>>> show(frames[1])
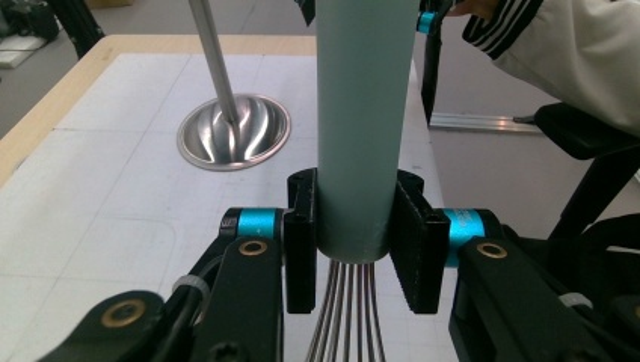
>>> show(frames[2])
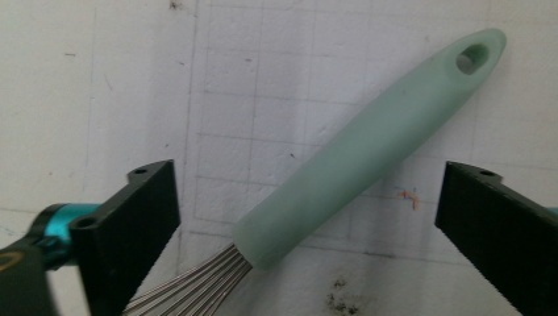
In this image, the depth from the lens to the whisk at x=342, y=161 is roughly eleven centimetres.
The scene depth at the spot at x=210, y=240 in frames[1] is thirty-three centimetres.
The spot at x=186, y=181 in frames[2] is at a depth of fourteen centimetres.
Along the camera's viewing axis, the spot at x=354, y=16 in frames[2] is twelve centimetres out.
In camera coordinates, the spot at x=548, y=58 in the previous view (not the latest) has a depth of thirty-seven centimetres.
